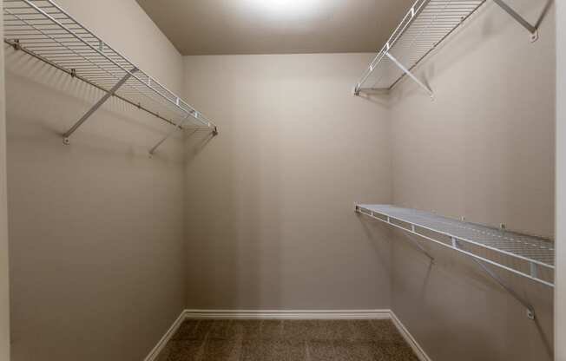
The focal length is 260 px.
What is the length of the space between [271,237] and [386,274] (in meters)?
1.02

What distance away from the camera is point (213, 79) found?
221 cm

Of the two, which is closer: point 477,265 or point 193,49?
point 477,265

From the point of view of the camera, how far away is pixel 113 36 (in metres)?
1.32

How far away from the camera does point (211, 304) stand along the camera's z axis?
7.25ft

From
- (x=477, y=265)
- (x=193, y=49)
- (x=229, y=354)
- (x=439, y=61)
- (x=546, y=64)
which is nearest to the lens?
(x=546, y=64)

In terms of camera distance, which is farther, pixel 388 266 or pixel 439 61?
pixel 388 266

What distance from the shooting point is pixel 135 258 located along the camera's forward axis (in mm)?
1518

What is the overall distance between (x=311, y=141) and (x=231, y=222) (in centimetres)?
97

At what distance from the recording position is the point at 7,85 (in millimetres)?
822

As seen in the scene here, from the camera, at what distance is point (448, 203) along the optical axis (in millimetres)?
1367

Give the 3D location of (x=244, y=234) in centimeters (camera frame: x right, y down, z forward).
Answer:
(-33, 46, 221)

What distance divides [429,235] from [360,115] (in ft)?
3.62

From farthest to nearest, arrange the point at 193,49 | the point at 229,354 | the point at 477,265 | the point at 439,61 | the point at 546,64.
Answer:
the point at 193,49 → the point at 229,354 → the point at 439,61 → the point at 477,265 → the point at 546,64

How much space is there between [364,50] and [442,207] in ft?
4.75

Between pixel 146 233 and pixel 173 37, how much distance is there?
144cm

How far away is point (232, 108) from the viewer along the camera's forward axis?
220 cm

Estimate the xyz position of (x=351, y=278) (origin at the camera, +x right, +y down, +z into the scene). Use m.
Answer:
(0.58, 0.82, 2.19)

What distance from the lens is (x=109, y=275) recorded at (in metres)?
1.30

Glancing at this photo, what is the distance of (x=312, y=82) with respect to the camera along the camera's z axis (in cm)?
219

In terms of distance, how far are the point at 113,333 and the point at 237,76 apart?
1940 millimetres

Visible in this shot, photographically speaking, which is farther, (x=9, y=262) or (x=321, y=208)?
(x=321, y=208)

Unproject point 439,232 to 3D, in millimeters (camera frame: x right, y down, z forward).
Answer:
(573, 189, 950)
